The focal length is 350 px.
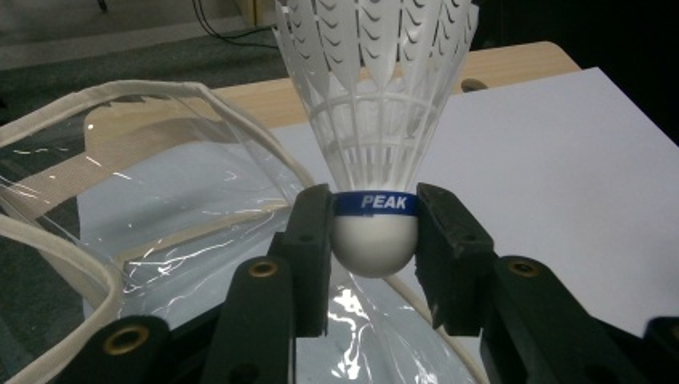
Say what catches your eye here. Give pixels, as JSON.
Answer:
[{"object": "shuttlecock", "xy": [375, 120]}]

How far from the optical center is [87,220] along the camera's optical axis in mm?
333

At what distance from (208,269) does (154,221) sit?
0.075m

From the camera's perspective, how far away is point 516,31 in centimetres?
136.2

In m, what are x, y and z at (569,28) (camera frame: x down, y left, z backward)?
(-0.543, -0.767, -1.141)

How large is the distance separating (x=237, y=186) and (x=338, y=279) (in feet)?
0.479

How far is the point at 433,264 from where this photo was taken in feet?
0.277

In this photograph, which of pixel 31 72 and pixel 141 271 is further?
pixel 31 72

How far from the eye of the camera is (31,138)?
0.237m

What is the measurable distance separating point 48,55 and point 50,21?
193 mm

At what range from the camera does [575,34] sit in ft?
3.679

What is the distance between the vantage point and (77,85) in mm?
1202

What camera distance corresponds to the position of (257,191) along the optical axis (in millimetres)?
375

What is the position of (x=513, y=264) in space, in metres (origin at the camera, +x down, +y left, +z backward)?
(0.015, -0.036, -0.071)

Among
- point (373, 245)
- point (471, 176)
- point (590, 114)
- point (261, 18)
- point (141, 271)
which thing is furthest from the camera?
point (261, 18)

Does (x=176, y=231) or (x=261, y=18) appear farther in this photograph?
(x=261, y=18)

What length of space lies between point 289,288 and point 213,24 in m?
1.664

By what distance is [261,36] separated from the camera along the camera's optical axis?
1.486 m
